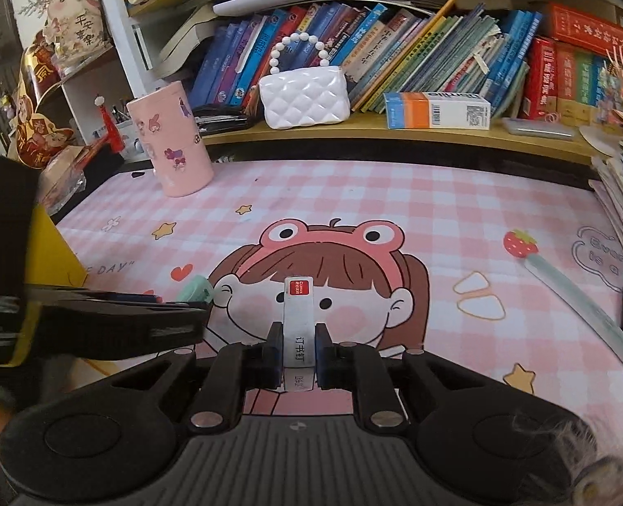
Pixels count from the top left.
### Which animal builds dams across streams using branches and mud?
The beaver

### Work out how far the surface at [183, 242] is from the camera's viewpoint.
344 millimeters

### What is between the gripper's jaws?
A small white box with a red label

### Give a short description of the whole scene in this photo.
A black gripper reaches over a desk covered with a pink and white checked mat that shows a cartoon girl in a frog headband. Behind it, a wooden shelf holds a row of books, a white quilted bag with a beaded handle and a small box. A pink tumbler stands towards the left of the desk.

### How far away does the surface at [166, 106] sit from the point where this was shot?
351 millimeters

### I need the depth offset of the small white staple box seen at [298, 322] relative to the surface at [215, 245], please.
-192 millimeters

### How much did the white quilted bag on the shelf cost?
The photo doesn't show a price for the bag, so I can't tell.

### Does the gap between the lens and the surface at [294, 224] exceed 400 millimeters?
No

